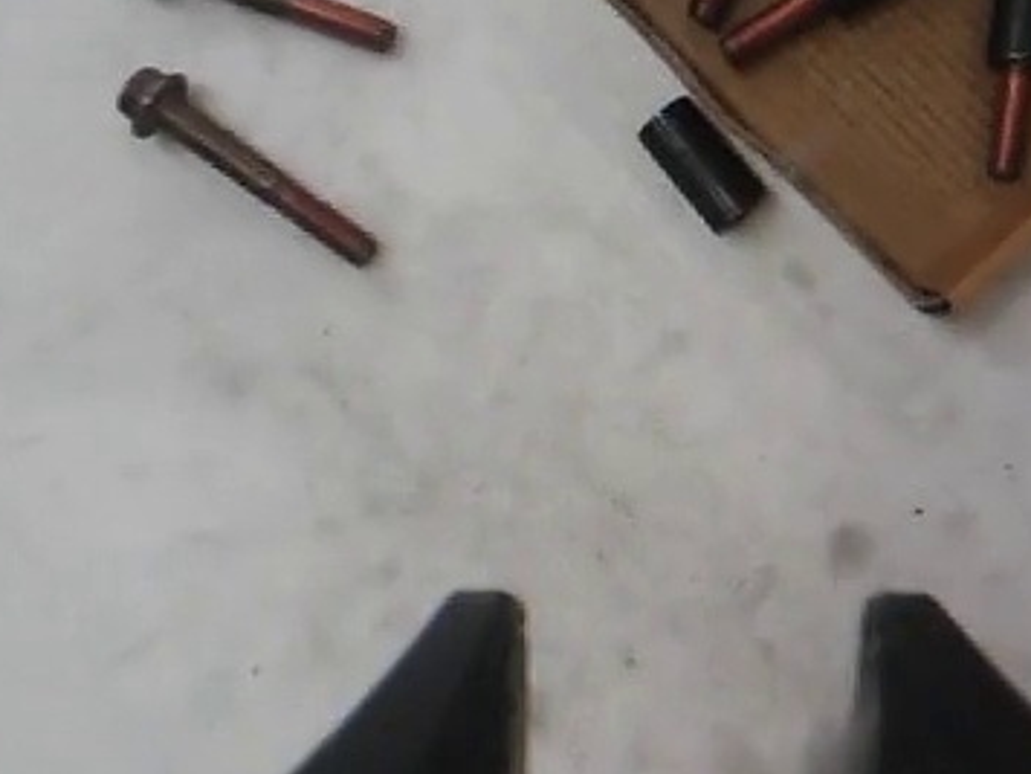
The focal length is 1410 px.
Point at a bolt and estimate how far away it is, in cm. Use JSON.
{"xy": [154, 100], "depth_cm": 36.5}
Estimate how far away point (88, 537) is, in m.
0.376
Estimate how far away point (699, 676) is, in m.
0.371
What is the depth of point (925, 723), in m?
0.093
